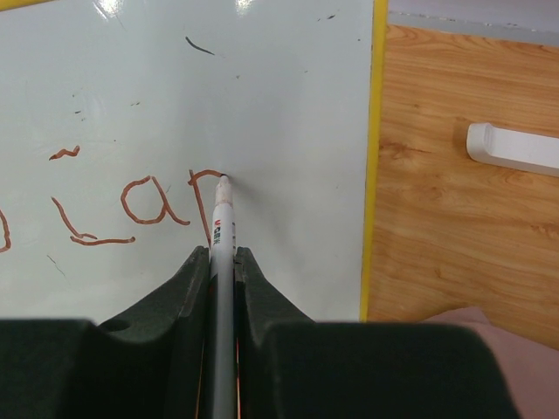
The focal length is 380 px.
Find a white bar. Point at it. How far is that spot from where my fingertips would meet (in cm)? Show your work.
Where the fingertips would meet: at (224, 256), depth ≈ 14.9 cm
White bar: at (536, 153), depth ≈ 33.6 cm
Forward = object depth - fingertip depth = 33.6 - 14.9 = 18.7 cm
Right of the fingertips ≈ 27.5 cm
Down from the fingertips ≈ -6.8 cm
Straight-line distance = √(forward² + right² + down²) = √(18.7² + 27.5² + (-6.8)²) = 33.9 cm
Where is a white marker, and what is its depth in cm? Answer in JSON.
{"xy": [223, 236], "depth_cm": 15.0}
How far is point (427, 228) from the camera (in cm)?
34.7
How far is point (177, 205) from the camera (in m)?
0.200
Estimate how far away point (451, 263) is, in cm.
33.7
